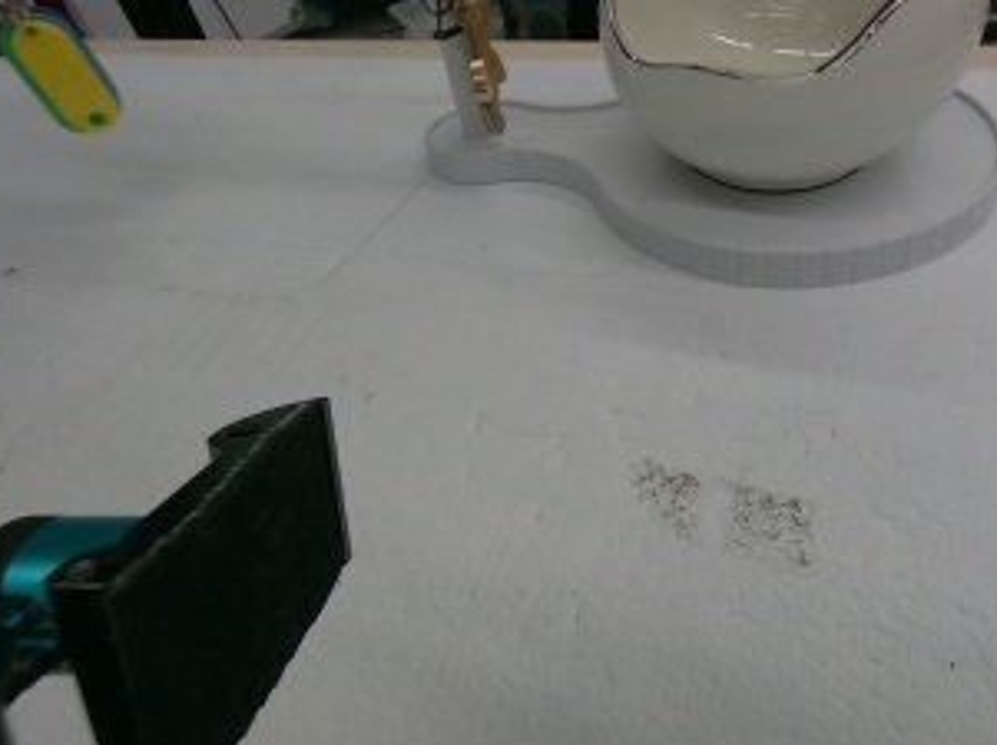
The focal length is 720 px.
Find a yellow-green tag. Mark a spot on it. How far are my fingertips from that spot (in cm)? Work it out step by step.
Where the fingertips would meet: at (662, 438), depth ≈ 11.2 cm
Yellow-green tag: at (57, 71), depth ≈ 31.0 cm
Ahead = object depth − fingertip depth = 31.0 − 11.2 = 19.8 cm
Right of the fingertips ≈ -24.6 cm
Down from the fingertips ≈ -14.8 cm
Distance = √(ahead² + right² + down²) = √(19.8² + (-24.6)² + (-14.8)²) = 34.9 cm
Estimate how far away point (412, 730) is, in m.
0.163
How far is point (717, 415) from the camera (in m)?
0.219
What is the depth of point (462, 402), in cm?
23.5
